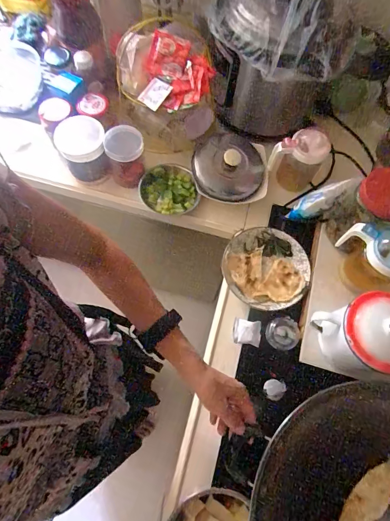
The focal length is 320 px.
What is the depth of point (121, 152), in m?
0.677
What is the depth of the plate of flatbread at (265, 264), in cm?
68.0
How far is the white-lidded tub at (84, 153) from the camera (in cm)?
70.8
